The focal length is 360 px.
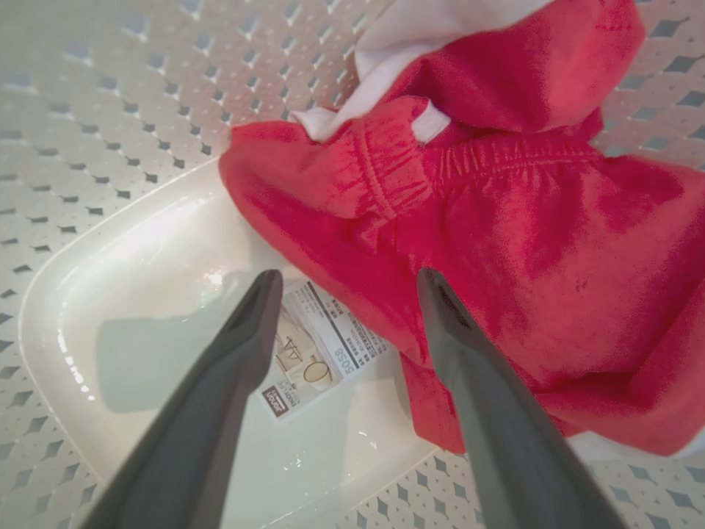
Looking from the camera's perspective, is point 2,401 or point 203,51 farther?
point 2,401

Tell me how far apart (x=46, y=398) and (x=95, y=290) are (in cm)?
5.0

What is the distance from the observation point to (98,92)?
0.324ft

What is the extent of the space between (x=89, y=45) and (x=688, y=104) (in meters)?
0.17

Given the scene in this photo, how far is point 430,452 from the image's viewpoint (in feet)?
0.62

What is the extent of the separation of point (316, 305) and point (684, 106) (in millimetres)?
167

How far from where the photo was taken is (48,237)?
147mm

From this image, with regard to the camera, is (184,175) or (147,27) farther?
(184,175)

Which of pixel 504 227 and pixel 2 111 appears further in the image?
pixel 504 227

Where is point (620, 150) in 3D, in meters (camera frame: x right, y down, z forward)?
(0.105, -0.044, 0.132)

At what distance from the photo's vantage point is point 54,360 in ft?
0.53

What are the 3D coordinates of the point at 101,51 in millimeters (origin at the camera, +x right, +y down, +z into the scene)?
(-63, -53, 86)

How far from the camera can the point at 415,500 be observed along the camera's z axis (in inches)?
6.80

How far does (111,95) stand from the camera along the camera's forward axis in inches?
4.04

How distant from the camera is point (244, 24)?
10.2 cm

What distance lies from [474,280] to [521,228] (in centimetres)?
2.5

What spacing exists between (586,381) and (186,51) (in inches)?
6.53

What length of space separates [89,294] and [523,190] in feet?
0.64

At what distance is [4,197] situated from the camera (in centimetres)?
11.3

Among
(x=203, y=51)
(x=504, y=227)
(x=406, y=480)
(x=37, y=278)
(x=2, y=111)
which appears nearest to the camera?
(x=2, y=111)

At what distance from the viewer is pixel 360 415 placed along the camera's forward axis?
0.20 metres

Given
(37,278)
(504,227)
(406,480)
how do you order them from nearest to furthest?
1. (504,227)
2. (37,278)
3. (406,480)

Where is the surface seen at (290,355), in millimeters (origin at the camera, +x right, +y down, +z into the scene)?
(-33, 49, 193)
